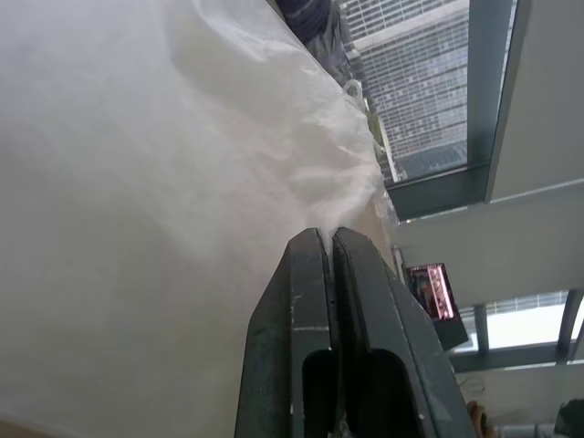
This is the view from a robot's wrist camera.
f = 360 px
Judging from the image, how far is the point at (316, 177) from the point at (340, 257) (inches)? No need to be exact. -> Around 2 inches.
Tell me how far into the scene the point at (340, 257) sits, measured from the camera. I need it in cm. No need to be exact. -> That's 8 centimetres.
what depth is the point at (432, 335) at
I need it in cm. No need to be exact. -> About 6 centimetres.
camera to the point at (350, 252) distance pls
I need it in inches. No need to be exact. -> I'd estimate 3 inches.
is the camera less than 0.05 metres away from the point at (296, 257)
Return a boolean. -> false
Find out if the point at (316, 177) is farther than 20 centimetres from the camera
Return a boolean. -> false
